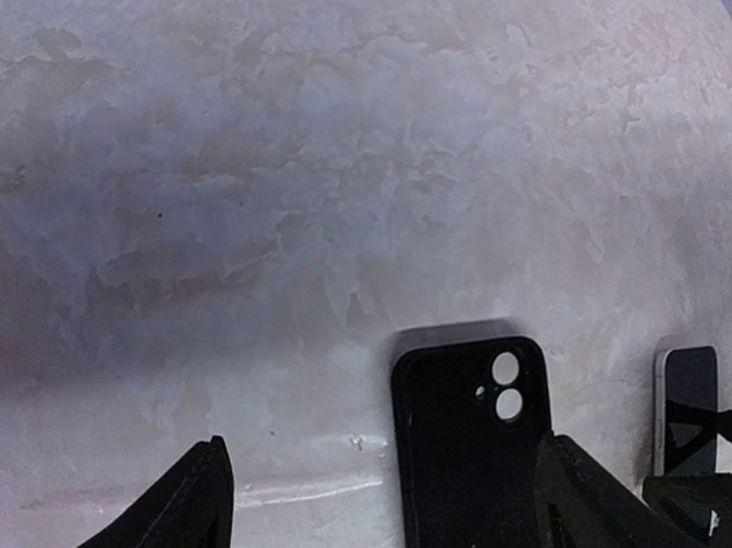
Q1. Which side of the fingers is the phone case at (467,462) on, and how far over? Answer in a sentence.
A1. The left/right gap between the gripper fingers and the phone case at (467,462) measures 41 mm to the right.

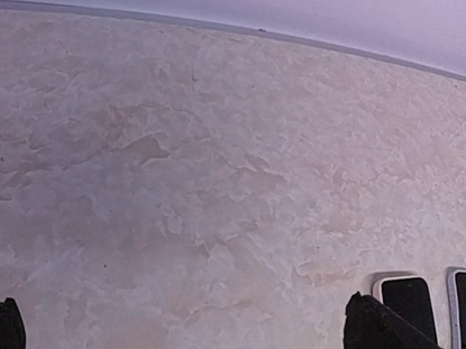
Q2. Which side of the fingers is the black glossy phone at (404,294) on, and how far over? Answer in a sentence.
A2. The left/right gap between the gripper fingers and the black glossy phone at (404,294) measures 225 mm to the right.

